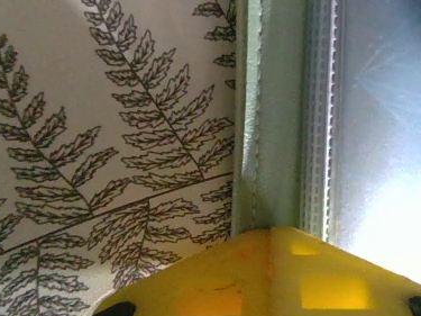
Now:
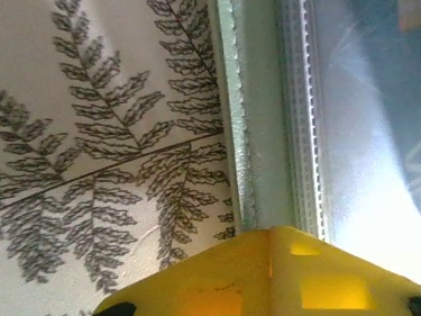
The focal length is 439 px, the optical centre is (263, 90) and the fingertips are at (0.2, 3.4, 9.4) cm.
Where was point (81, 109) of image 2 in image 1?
[21, 172]
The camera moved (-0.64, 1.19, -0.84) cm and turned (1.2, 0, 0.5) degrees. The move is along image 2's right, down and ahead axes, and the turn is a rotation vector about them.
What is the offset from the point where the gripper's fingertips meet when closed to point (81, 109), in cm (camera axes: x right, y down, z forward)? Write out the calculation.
Same point in image 1: (21, 172)
Lens distortion: small
With the camera's turn undone = (21, 172) rotated by (-1.2, 0, -0.5) degrees = (21, 184)
Parallax in y = 184 − 109 = 75 px
Pixels from centre = 184 − 90 = 94 px
Depth = (focal length × move down − pixels from centre × move ahead) ÷ parallax = (439 × 1.19 − 94 × (-0.84)) ÷ 75 = (522.41 − (-78.96)) ÷ 75 = 601.37 ÷ 75 = 8.0 cm
Right of the camera = (x − centre x) × depth ÷ focal length = (81 − 263) × 8.0 ÷ 439 = -3.3 cm
Down from the camera = (y − centre y) × depth ÷ focal length = (109 − 90) × 8.0 ÷ 439 = 0.3 cm
Offset = (right, down, depth) − fingertips = (-3.3, 0.3, 8.0) − (0.2, 3.4, 9.4) = (-3.5, -3.1, -1.4) cm
Between the fingers? no
